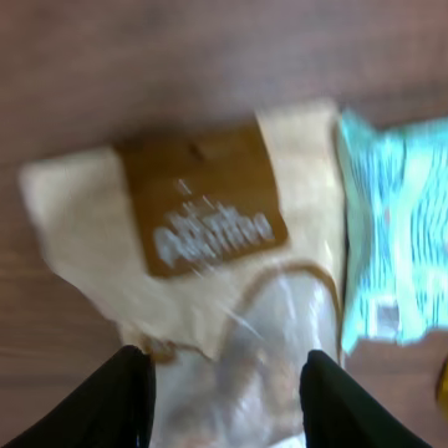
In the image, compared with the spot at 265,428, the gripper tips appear higher.
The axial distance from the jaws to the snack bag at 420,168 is 10 centimetres.
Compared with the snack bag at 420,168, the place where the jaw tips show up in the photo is lower.
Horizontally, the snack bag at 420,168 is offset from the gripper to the right.
